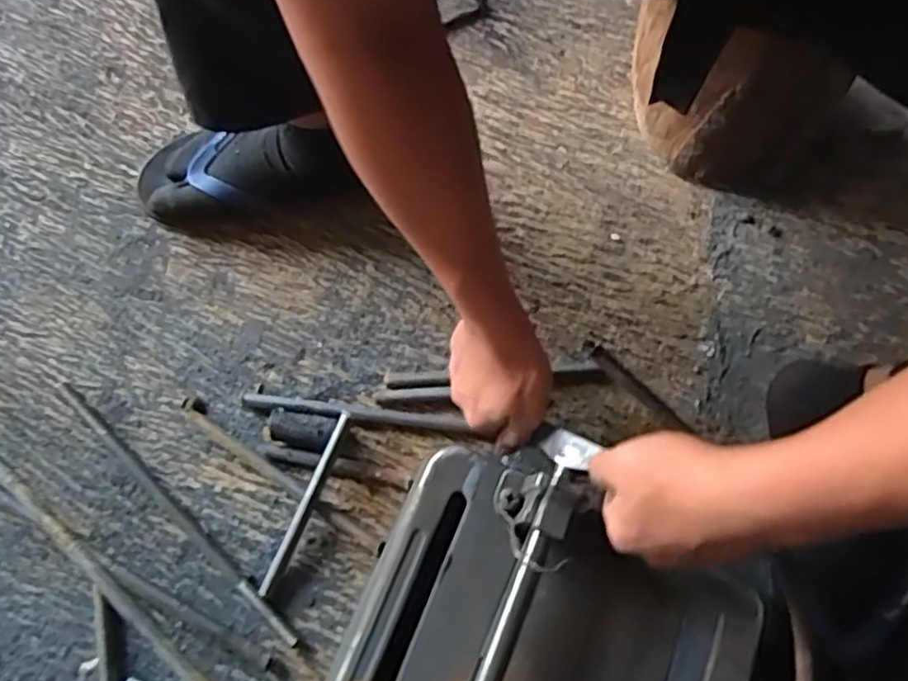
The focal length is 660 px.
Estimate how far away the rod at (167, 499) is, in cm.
54.2
